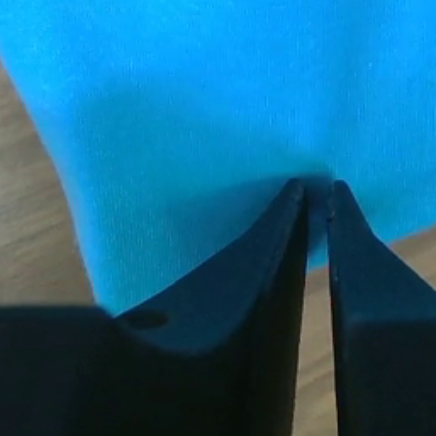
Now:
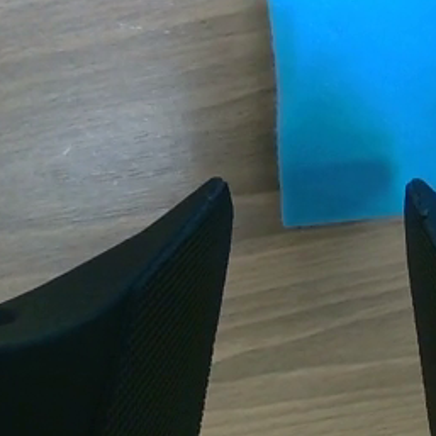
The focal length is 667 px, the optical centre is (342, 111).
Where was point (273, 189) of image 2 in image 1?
hidden
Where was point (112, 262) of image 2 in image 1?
on the gripper
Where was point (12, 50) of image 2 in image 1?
out of view
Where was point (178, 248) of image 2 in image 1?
on the gripper
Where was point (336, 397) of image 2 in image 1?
out of view
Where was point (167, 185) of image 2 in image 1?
out of view
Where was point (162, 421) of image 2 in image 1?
on the gripper
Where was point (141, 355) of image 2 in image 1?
on the gripper
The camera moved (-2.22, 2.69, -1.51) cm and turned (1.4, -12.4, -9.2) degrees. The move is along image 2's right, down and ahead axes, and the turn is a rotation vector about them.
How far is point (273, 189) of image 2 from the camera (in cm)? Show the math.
Match in image 1: hidden, so can't triangulate
Depth ≈ 17.2 cm
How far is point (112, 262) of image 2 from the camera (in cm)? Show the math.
Match in image 1: it moves with the camera, so can't triangulate
Depth ≈ 9.6 cm
